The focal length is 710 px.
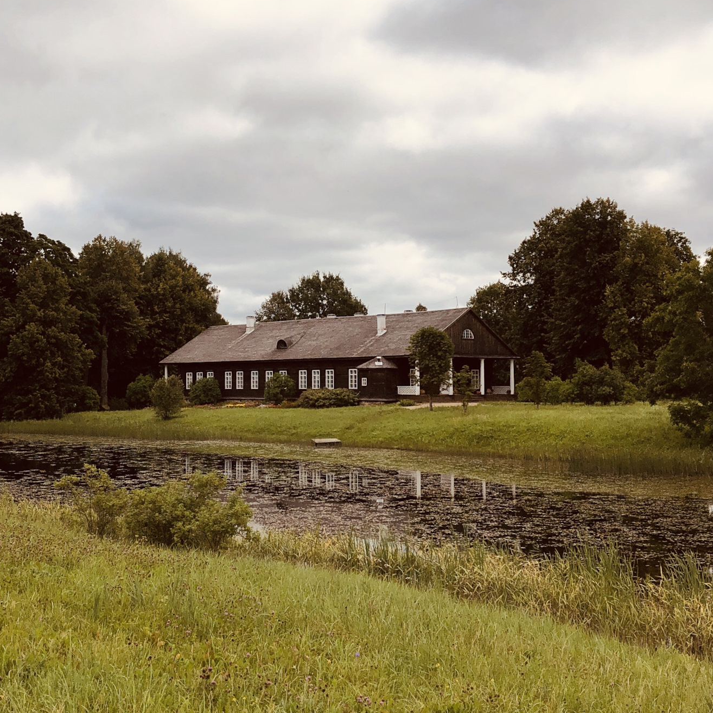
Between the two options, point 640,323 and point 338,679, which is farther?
point 640,323

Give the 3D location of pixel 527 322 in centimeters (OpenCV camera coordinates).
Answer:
(1325, -269, 5663)

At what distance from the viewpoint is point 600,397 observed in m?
37.0

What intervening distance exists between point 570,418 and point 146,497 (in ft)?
69.6

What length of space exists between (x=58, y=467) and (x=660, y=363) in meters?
21.2

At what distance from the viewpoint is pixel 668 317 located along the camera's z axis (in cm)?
2495

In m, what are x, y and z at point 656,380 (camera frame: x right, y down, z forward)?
(10.14, 0.82, 25.05)

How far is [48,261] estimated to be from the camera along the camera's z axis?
46.7 metres

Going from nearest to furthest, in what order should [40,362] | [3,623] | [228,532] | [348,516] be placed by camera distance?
[3,623]
[228,532]
[348,516]
[40,362]

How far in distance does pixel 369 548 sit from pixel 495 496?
26.2 feet

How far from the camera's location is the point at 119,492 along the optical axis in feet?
40.0

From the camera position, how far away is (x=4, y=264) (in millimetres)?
47632

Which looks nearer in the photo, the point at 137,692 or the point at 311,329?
the point at 137,692

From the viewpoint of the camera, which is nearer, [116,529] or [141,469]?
[116,529]

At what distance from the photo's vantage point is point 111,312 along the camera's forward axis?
179 ft

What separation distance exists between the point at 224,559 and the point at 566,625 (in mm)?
4274

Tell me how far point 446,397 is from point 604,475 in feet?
67.1

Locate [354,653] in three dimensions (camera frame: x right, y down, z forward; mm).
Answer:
(-25, 2060, 4960)

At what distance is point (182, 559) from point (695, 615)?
19.5ft

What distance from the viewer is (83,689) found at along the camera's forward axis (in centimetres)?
361

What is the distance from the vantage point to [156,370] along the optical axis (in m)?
58.5

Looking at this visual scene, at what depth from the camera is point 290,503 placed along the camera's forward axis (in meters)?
17.4

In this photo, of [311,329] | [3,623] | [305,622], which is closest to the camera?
[3,623]
